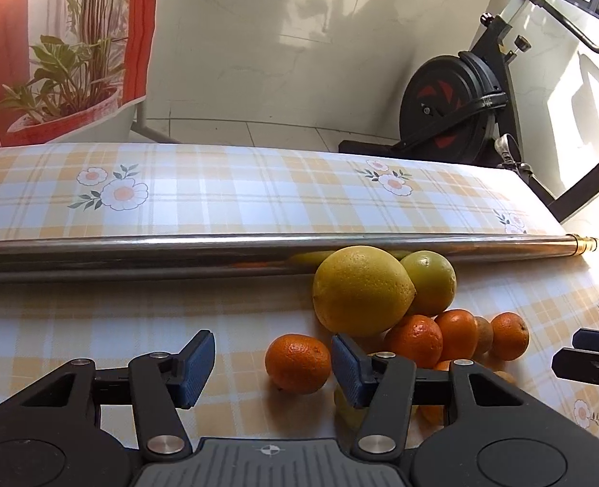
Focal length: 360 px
[request] Does the point at (508, 216) lie farther from the camera than the point at (154, 69)? Yes or no?
[reply] No.
[request] What depth does the camera see the point at (162, 96) at, in cm? Round it.
[reply] 112
[request] Has the point at (382, 303) got more than 26 cm of space between it and the camera? Yes or no?
[reply] No.
[request] Estimate the camera's range to the point at (35, 377). In cm, please. Round it.
[reply] 14
[request] Camera distance of the point at (50, 76), in cm? Round it.
[reply] 60
[request] How far does the camera sit from the point at (98, 359), in cm? Round it.
[reply] 16
[request] How far is the point at (35, 377) to the point at (98, 359), in cm? Round it.
[reply] 4
